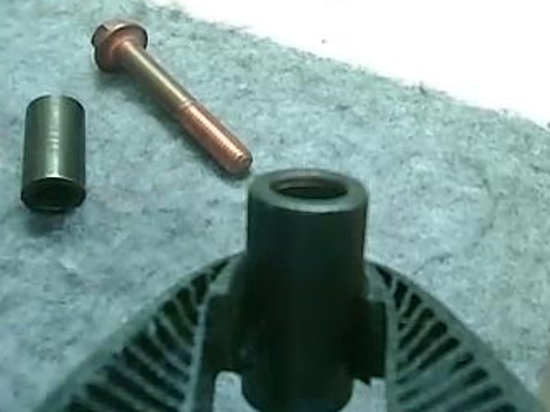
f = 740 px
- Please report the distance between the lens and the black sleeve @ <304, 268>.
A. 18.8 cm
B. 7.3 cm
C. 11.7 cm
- C. 11.7 cm
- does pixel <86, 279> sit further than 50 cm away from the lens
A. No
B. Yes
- A. No
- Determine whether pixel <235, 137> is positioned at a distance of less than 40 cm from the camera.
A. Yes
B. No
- A. Yes
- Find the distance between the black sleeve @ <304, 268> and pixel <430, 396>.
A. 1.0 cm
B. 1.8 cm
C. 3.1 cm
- C. 3.1 cm
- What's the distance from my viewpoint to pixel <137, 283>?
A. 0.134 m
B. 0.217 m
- B. 0.217 m
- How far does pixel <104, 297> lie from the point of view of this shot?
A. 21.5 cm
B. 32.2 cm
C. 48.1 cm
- A. 21.5 cm
